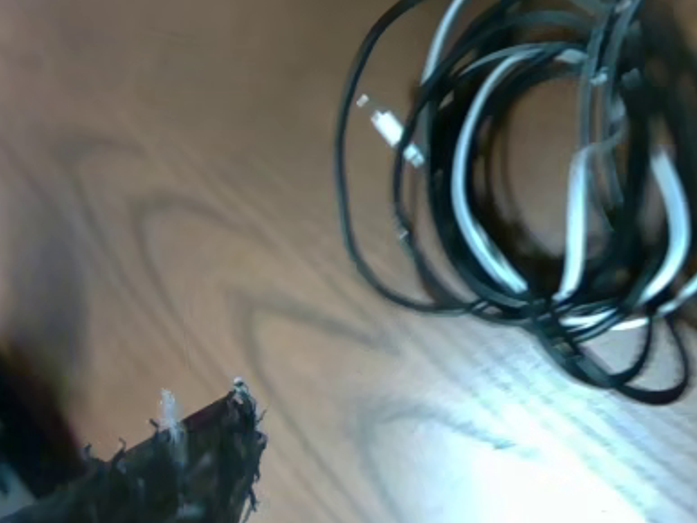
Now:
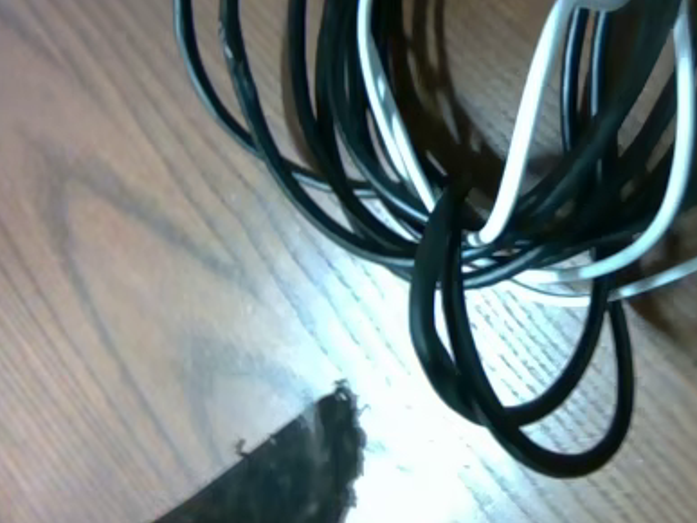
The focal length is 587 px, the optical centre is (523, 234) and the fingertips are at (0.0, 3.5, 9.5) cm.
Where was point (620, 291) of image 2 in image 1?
[664, 307]
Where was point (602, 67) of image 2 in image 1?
[618, 177]
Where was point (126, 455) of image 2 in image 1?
[311, 514]
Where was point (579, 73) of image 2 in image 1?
[604, 185]
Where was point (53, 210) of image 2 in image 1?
[245, 334]
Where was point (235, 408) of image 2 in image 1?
[394, 446]
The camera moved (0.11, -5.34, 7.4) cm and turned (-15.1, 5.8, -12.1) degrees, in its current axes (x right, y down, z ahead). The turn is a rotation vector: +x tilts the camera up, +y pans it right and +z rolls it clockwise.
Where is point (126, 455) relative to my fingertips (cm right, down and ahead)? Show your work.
Same point in image 1: (311, 514)
Lens distortion: small
Corrected for the turn = (311, 514) rotated by (15.1, -5.8, 12.1) degrees = (223, 297)
Parallax in y = 297 − 455 = -158 px
Pixels from centre = 297 − 234 = 63 px
Depth = (focal length × move down − pixels from centre × move ahead) ÷ parallax = (587 × (-5.34) − 63 × 7.4) ÷ (-158) = (-3134.58 − 466.2) ÷ (-158) = -3600.78 ÷ (-158) = 22.8 cm
Right of the camera ≈ -15.6 cm
Down from the camera ≈ 8.7 cm
Offset = (right, down, depth) − fingertips = (-15.6, 8.7, 22.8) − (0.0, 3.5, 9.5) = (-15.6, 5.2, 13.3) cm
Would the fingertips close on that exact spot? no
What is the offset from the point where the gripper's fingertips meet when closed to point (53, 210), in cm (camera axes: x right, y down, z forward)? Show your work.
Same point in image 1: (245, 334)
Lens distortion: small
Corrected for the turn = (245, 334) rotated by (15.1, -5.8, 12.1) degrees = (168, 110)
Parallax in x = 168 − 53 = 115 px
Pixels from centre = 168 − 523 = -355 px
Depth = (focal length × move right − pixels from centre × move ahead) ÷ parallax = (587 × 0.11 − (-355) × 7.4) ÷ 115 = (64.57 − (-2627)) ÷ 115 = 2691.57 ÷ 115 = 23.4 cm
Right of the camera ≈ -19.0 cm
Down from the camera ≈ -1.0 cm
Offset = (right, down, depth) − fingertips = (-19.0, -1.0, 23.4) − (0.0, 3.5, 9.5) = (-19.0, -4.5, 13.9) cm
Would the fingertips close on that exact spot? no
